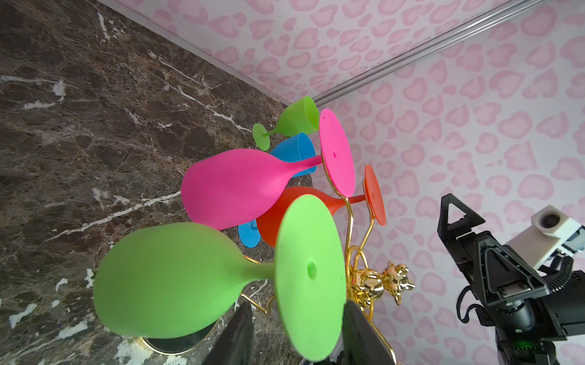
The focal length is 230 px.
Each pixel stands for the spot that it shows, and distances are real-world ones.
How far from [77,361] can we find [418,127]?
35.27 inches

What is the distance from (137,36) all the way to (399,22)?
0.614 metres

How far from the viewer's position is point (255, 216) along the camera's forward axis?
24.2 centimetres

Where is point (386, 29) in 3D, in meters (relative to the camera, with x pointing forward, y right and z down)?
(0.621, 0.255, -0.390)

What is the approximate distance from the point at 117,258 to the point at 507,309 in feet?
1.556

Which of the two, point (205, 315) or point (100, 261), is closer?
point (205, 315)

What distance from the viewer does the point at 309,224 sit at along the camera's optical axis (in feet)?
0.410

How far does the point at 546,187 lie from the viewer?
605mm

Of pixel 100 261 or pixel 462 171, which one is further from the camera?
pixel 462 171

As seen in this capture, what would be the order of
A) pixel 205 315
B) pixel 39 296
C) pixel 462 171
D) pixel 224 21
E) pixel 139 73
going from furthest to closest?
pixel 462 171 → pixel 224 21 → pixel 139 73 → pixel 39 296 → pixel 205 315

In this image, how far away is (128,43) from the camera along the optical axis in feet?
1.267

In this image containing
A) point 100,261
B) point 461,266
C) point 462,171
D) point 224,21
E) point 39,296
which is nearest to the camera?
point 39,296

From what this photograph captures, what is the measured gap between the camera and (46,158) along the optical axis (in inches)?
10.69

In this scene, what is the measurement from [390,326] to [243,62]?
92.9 centimetres

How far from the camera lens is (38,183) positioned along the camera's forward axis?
26.2cm

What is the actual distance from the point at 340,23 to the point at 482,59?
1.484ft

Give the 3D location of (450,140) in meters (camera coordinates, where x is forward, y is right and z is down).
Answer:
(0.711, 0.496, -0.124)

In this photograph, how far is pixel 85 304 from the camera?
271mm

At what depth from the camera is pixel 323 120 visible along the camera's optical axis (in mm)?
190

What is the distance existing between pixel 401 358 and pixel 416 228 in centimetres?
42.4

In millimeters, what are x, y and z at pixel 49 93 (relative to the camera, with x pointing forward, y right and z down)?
(287, -298, -102)

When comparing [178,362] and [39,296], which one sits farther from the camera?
[178,362]

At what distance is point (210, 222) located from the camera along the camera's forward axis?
0.242 metres
